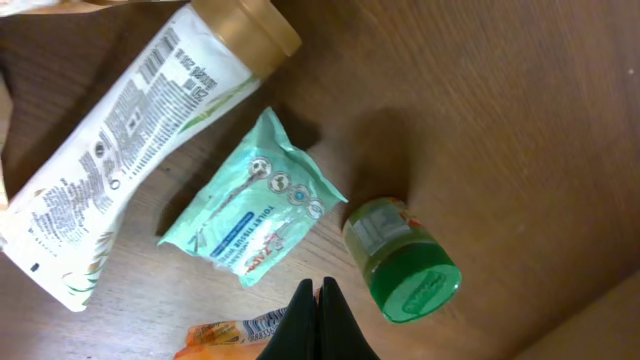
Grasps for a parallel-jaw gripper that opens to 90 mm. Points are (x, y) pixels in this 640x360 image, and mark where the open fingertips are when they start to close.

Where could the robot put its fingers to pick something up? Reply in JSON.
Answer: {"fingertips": [[358, 294], [447, 235]]}

